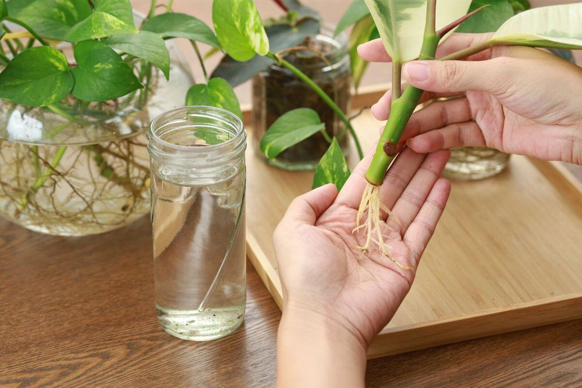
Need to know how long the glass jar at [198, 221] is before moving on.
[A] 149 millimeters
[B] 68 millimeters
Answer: [A]
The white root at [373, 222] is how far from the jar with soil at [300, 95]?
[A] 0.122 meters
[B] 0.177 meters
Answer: [B]
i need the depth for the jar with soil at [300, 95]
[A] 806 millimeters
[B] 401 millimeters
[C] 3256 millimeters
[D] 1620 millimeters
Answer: [A]
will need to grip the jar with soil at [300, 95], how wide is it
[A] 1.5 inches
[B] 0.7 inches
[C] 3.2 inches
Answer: [C]
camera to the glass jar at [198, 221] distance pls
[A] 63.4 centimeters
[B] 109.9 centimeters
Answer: [A]
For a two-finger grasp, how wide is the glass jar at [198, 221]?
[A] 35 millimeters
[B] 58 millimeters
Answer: [B]
